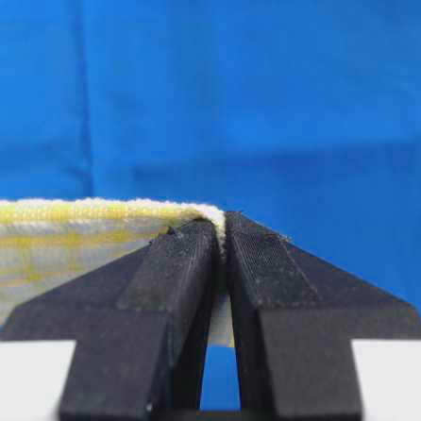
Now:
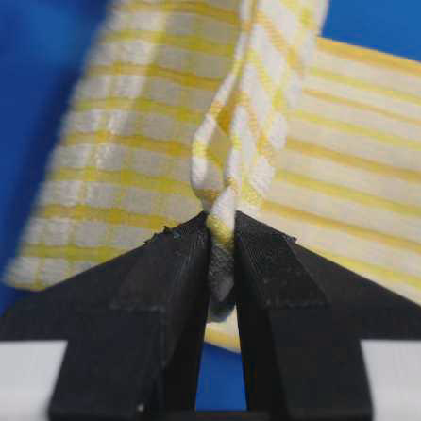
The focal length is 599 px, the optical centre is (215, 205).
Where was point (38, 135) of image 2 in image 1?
out of view
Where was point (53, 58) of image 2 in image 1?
out of view
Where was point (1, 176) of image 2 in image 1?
out of view
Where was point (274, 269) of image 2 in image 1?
on the gripper
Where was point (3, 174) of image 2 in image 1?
out of view
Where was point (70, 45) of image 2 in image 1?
out of view
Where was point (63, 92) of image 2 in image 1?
out of view
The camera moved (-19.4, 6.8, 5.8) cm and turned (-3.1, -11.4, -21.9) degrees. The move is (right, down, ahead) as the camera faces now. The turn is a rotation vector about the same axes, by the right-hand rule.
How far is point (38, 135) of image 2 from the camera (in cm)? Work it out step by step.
In image 1: out of view, so can't triangulate
Depth by eye ~ 23.5 cm
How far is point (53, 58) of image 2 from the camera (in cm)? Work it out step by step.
In image 1: out of view, so can't triangulate
Depth by eye ~ 24.7 cm
